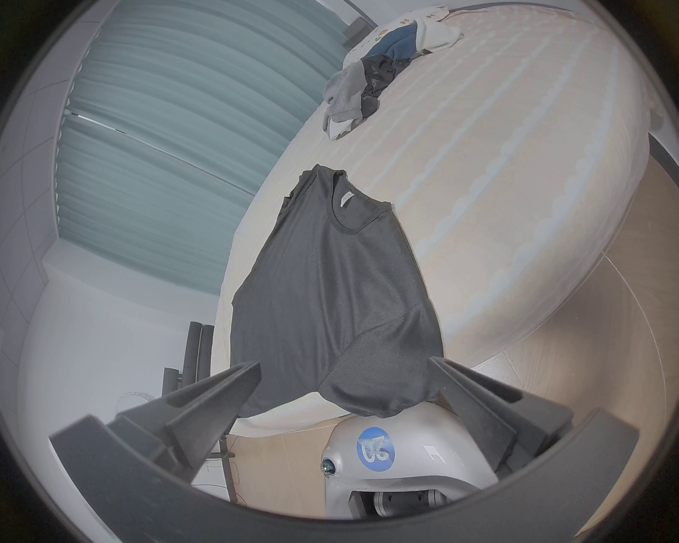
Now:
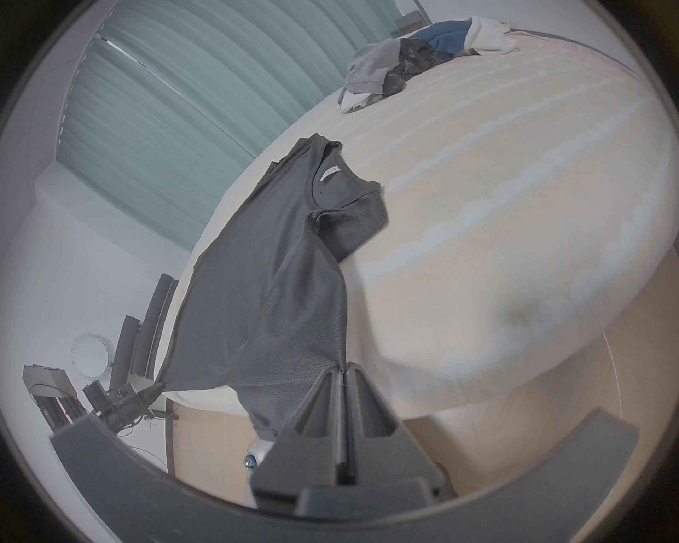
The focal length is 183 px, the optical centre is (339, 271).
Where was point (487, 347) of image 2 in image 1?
[490, 286]
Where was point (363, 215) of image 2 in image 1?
[385, 228]
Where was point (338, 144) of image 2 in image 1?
[343, 172]
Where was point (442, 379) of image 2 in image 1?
[469, 314]
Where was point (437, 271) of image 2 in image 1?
[447, 250]
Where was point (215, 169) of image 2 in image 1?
[219, 213]
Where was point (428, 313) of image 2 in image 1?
[449, 277]
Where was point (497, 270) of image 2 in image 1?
[483, 240]
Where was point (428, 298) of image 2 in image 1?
[446, 268]
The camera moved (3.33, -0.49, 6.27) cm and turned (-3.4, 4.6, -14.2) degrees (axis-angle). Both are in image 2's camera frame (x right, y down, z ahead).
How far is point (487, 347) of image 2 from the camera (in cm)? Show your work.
Match in image 1: (490, 286)
Lens distortion: too large to triangulate
Depth by eye ≈ 7.3 cm
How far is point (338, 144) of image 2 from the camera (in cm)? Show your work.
Match in image 1: (343, 172)
Lens distortion: too large to triangulate
Depth by eye ≈ 26.9 cm
